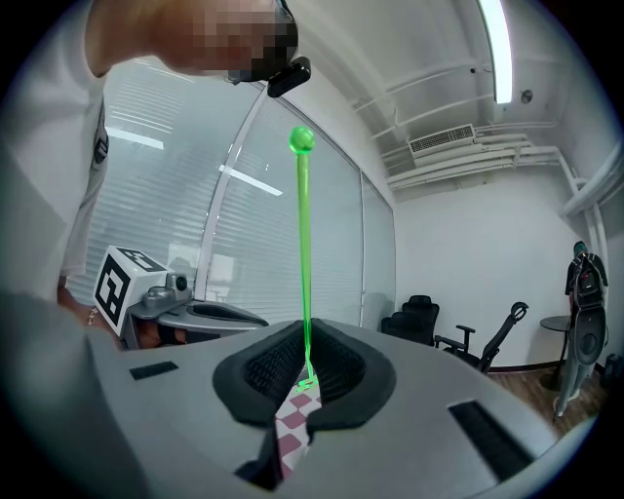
In this image, the surface at (442, 247) is behind the surface at (289, 237) by roughly 37.9 inches.
The surface at (326, 112) has a depth from the camera of 42.3 inches.
From the viewpoint of this photo, the surface at (388, 280) is 63.8 inches away.
Between the surface at (383, 144) and the surface at (247, 174), the lens is nearest to the surface at (247, 174).
Measured from the camera, the surface at (258, 232) is 22.8 inches away.
Going straight from the surface at (383, 144) to the surface at (258, 232) covers 101.2 inches.
The direct distance between the surface at (289, 237) and the surface at (247, 174) works out to 13.1 inches.
